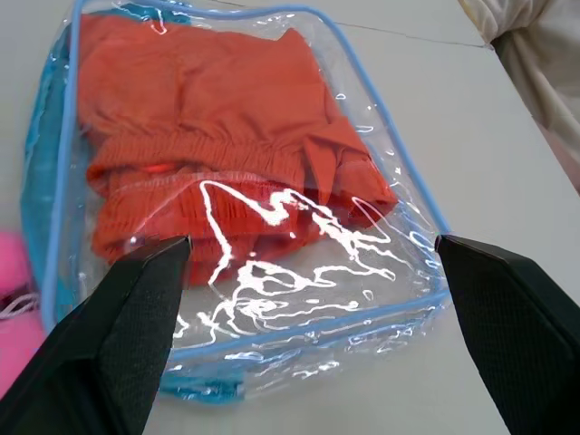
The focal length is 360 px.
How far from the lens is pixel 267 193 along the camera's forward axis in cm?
17.7

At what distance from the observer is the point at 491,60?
412 millimetres

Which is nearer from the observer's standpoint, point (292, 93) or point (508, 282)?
point (508, 282)

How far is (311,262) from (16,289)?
0.129 metres

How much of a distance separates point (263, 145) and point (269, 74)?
0.238 feet

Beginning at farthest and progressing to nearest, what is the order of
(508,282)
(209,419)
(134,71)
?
(134,71)
(209,419)
(508,282)

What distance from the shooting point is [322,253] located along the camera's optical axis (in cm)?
19.6

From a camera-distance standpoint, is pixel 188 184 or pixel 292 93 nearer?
pixel 188 184

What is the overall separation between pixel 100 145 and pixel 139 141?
2.0 centimetres

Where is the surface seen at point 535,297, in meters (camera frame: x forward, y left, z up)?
(0.064, -0.045, -0.015)

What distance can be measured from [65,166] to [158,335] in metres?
0.128

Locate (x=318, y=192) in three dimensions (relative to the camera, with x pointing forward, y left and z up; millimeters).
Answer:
(188, -17, 13)

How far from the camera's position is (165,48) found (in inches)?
9.21

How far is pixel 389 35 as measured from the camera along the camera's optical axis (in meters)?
0.395

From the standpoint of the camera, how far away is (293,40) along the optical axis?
0.878ft

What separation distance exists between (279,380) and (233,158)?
10.7 centimetres

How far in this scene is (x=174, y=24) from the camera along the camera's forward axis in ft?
0.811

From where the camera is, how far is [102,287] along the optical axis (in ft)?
0.221

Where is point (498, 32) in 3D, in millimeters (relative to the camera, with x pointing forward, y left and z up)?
(683, -410, 356)

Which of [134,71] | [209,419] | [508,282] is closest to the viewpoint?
[508,282]

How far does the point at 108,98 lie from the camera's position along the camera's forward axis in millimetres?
195

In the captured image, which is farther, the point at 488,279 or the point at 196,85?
the point at 196,85

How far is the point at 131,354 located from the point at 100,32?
8.75 inches
